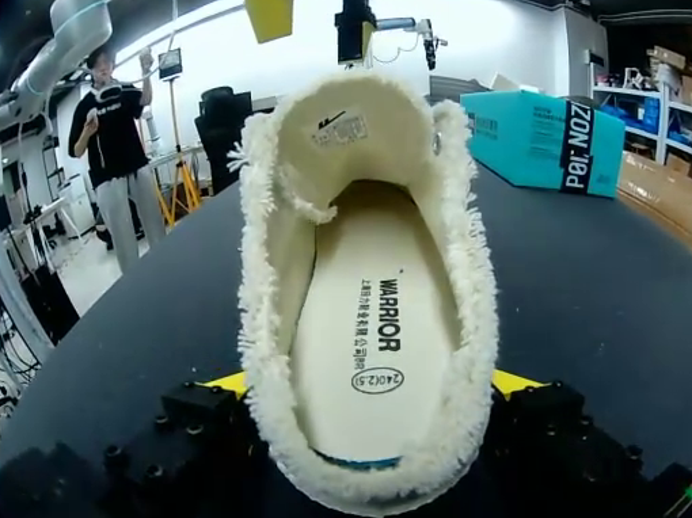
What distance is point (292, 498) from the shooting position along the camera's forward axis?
6.7cm

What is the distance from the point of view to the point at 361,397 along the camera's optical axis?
3.12 inches

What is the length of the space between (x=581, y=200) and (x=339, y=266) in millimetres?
414

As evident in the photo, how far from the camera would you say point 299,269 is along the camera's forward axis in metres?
0.12

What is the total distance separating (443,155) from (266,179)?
0.06m

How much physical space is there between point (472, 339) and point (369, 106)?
9.4 cm

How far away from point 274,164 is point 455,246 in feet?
0.22

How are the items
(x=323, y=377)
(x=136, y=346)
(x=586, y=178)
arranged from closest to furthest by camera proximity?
(x=323, y=377) < (x=136, y=346) < (x=586, y=178)

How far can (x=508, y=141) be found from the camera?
0.36 metres

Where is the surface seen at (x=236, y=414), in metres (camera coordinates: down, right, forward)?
(0.044, -0.032, 0.069)

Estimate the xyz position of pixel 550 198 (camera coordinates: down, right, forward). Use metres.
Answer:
(-0.085, 0.282, 0.317)

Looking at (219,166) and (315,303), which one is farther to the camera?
(219,166)

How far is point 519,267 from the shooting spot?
0.598ft

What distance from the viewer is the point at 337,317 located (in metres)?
0.11

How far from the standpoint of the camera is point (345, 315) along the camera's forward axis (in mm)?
110

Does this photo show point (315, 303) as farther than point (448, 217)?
Yes

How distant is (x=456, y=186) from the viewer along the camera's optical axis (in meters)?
0.09

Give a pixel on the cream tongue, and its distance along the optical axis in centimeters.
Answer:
(345, 130), 11.7 centimeters
